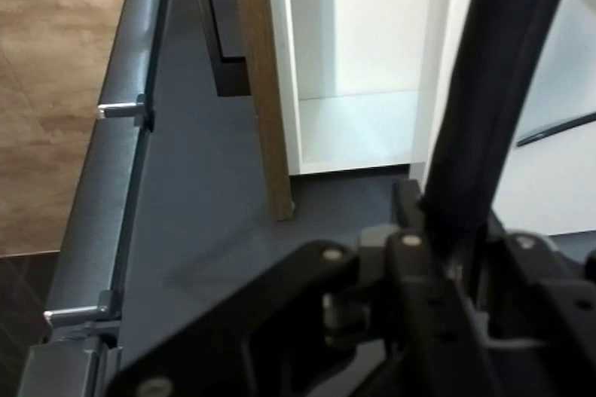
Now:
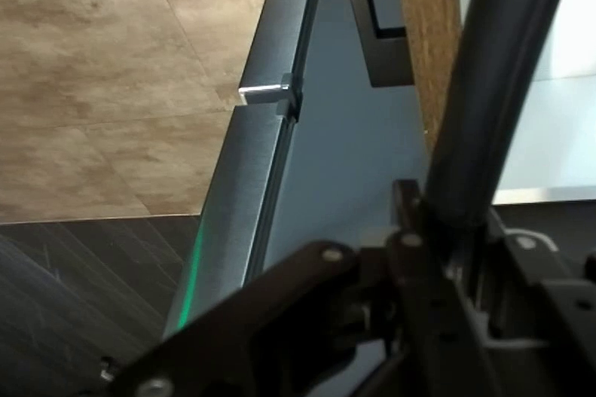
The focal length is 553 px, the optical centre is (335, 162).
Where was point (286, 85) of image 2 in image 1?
[141, 103]
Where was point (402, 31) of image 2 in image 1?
[242, 58]
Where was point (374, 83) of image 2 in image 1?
[220, 94]
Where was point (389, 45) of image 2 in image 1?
[232, 68]
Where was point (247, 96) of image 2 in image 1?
[107, 111]
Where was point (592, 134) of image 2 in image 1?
[361, 129]
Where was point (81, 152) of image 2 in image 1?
out of view
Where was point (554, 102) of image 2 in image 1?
[339, 110]
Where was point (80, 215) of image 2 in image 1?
out of view
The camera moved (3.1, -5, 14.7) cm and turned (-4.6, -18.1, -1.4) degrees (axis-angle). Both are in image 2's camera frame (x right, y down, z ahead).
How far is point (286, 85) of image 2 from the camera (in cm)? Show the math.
In image 1: (141, 103)
Lens distortion: small
Without the rotation = (141, 103) rotated by (4.6, 18.1, 1.4) degrees = (324, 59)
Shift in x = 324 - 286 = 38 px
Pixels from centre = 324 - 335 = -11 px
Depth = (focal length * move right - pixels from centre * move ahead) / shift = (553 * 3.1 - (-11) * 14.7) / 38 = (1714.3 - (-161.7)) / 38 = 1876 / 38 = 49.4 cm
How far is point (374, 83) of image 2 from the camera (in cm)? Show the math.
In image 1: (220, 94)
Lens distortion: small
Without the rotation = (220, 94) rotated by (4.6, 18.1, 1.4) degrees = (399, 49)
Shift in y = 49 - 83 = -34 px
Pixels from centre = 49 - 162 = -113 px
Depth = (focal length * move down - pixels from centre * move ahead) / shift = (553 * (-5) - (-113) * 14.7) / (-34) = (-2765 - (-1661.1)) / (-34) = -1103.9 / (-34) = 32.5 cm
